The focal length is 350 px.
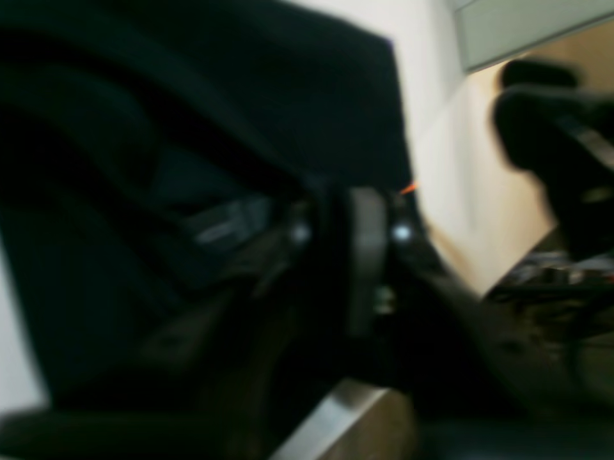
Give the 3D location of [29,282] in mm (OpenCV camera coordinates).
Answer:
(-86, 16, 116)

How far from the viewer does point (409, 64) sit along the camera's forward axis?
0.339 meters

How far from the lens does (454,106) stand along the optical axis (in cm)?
41.4

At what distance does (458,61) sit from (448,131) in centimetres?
13.1

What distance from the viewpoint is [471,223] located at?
40.3 cm

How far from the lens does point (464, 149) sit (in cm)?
41.7

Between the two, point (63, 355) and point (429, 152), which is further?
point (429, 152)

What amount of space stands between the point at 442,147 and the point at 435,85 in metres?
0.074

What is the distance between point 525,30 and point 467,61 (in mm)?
75

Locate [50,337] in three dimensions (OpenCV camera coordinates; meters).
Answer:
(-0.081, 0.034, 0.117)

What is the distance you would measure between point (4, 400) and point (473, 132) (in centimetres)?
50.1

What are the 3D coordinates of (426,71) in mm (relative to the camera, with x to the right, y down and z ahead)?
(131, -173, 368)

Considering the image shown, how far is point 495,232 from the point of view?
462 millimetres

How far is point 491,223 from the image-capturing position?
1.503 feet

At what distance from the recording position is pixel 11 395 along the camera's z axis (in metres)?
0.112

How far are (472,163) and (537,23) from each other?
0.598ft

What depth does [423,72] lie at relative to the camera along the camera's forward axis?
0.359 metres

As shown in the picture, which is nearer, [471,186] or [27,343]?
[27,343]

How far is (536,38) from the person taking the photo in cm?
40.2

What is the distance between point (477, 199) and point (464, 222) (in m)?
0.063

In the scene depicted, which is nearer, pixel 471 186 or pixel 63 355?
pixel 63 355
